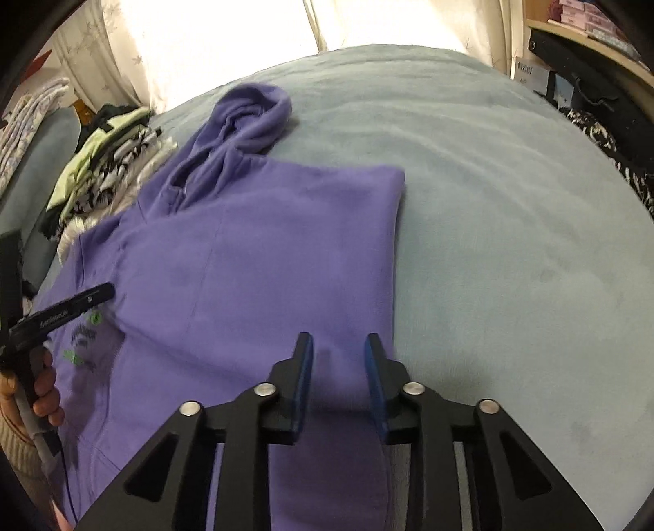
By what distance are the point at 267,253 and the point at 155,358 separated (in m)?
0.153

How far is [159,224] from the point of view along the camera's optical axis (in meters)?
0.270

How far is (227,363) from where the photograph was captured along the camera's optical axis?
16.3 centimetres

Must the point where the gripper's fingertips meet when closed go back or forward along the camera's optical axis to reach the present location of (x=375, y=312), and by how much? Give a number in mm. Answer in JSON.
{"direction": "forward", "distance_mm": 30}

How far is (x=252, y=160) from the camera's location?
29.9 centimetres

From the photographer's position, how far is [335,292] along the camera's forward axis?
0.175 m

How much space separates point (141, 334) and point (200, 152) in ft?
1.078

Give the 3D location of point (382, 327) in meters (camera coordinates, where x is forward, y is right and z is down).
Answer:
(0.154, 0.034, 0.032)

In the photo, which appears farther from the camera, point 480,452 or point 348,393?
point 348,393

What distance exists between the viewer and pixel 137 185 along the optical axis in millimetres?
425

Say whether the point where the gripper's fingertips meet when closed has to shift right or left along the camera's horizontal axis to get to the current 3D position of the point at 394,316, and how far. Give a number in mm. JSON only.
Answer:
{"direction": "right", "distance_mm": 45}

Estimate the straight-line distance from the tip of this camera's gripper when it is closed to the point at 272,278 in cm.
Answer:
8.5

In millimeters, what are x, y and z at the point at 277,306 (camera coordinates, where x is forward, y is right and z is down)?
(180, -38, 22)

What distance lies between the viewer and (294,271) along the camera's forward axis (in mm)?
192

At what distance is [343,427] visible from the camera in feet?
0.458

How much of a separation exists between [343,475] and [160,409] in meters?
0.164

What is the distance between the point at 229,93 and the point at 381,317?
0.527m

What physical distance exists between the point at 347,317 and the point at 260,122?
321mm

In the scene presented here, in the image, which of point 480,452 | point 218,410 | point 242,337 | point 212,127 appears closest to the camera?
point 480,452

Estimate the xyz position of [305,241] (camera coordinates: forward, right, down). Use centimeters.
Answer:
(20.4, -1.9, -2.9)

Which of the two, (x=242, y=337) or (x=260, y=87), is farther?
(x=260, y=87)

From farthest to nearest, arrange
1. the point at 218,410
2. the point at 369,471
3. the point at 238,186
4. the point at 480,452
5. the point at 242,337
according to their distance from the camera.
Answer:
the point at 238,186 → the point at 242,337 → the point at 369,471 → the point at 218,410 → the point at 480,452

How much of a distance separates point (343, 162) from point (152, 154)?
48.9 centimetres

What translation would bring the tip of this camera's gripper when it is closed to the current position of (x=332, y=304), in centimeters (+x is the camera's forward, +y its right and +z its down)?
(4.2, 0.1, -1.8)

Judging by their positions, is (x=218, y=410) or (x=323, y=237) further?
(x=323, y=237)

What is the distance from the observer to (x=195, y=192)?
0.290 m

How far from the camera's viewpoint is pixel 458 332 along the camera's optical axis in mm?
162
